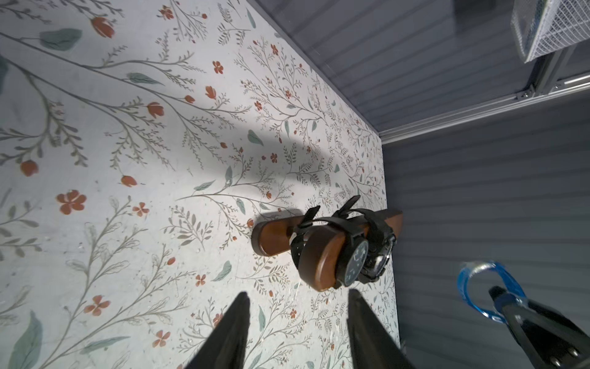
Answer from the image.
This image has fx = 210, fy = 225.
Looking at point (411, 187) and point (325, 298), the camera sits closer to point (325, 298).
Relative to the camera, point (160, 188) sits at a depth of 8.1 inches.
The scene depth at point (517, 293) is 10.7 inches.
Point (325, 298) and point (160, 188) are 13.3 inches apart.
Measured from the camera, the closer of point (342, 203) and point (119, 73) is point (119, 73).
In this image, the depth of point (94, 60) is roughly 7.1 inches.
